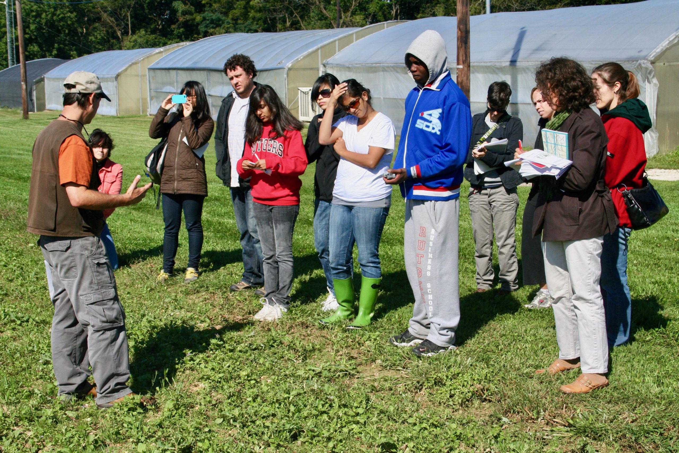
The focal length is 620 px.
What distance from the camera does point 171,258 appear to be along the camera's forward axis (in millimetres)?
6543

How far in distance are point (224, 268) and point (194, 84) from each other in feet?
6.72

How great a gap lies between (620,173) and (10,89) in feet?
134

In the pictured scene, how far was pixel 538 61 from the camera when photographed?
16.7m

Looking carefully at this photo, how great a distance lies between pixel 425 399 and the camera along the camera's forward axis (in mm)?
3908

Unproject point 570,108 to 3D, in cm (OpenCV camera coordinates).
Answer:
(142, -73, 379)

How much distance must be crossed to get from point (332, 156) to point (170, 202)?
6.60ft

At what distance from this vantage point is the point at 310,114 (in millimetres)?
24969

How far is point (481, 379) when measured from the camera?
13.2ft

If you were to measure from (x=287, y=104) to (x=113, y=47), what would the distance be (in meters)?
44.0

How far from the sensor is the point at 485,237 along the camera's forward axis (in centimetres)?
601

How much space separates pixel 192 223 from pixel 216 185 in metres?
5.75

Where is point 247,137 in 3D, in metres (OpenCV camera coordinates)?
(-0.79, -0.77, 5.32)

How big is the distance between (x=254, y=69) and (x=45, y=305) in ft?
9.80

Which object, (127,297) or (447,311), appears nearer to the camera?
(447,311)

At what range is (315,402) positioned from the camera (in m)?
3.82

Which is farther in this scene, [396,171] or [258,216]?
[258,216]

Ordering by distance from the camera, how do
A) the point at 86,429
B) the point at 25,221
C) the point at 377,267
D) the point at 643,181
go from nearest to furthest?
the point at 86,429
the point at 643,181
the point at 377,267
the point at 25,221

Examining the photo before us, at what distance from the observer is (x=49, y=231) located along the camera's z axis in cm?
357

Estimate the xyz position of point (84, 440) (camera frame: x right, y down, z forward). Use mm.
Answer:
(-1444, 1209, 3490)

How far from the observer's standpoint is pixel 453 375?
4.11 meters

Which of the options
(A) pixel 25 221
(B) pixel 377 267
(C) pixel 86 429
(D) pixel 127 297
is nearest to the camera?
(C) pixel 86 429

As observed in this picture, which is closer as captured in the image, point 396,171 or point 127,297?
point 396,171
